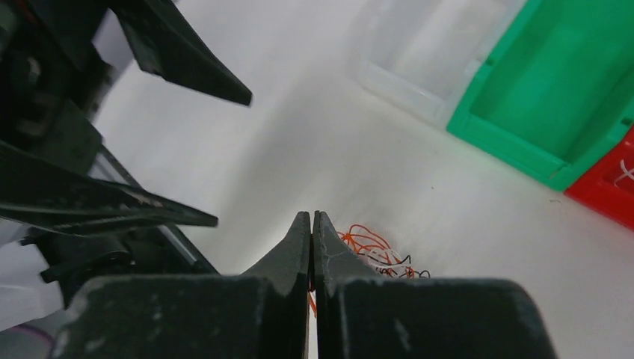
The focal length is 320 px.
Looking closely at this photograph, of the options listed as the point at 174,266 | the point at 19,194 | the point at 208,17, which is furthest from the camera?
the point at 208,17

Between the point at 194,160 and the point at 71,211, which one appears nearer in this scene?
the point at 71,211

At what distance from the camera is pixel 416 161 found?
369mm

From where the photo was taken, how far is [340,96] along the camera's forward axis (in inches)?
16.22

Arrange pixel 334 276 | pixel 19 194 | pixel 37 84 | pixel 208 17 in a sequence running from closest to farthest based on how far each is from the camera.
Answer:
pixel 334 276
pixel 19 194
pixel 37 84
pixel 208 17

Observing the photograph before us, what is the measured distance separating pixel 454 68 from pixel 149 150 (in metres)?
0.436

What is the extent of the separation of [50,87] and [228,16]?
39.6cm

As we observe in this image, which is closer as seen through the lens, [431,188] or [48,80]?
[48,80]

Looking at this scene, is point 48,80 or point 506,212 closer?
point 48,80

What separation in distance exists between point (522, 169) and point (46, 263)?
0.462 metres

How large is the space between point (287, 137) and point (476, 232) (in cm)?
24.9

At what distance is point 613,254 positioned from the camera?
30.0cm

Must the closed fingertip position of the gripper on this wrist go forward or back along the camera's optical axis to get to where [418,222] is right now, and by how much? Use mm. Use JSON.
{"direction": "forward", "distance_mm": 206}

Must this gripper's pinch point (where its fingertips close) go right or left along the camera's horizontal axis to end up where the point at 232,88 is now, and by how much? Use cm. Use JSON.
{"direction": "left", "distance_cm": 5.3}

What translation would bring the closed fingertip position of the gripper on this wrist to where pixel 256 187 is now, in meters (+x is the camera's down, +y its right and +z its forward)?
(-0.008, -0.076, 0.273)

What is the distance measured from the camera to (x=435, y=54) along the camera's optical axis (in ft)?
1.264

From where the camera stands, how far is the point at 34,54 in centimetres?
14.4

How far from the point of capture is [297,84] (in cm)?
43.4

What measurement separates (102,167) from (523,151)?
0.572 m

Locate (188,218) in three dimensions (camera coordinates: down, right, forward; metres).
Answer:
(0.020, -0.069, 0.176)

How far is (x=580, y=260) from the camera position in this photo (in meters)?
0.306

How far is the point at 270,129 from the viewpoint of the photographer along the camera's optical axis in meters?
0.433

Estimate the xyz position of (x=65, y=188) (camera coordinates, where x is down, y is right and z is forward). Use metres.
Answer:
(0.003, -0.100, 0.128)

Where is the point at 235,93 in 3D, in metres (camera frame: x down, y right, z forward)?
(-0.059, -0.054, 0.216)

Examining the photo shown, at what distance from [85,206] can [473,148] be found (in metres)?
0.351

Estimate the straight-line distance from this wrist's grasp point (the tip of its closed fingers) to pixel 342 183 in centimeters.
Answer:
24.3

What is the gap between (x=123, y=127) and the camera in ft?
1.676
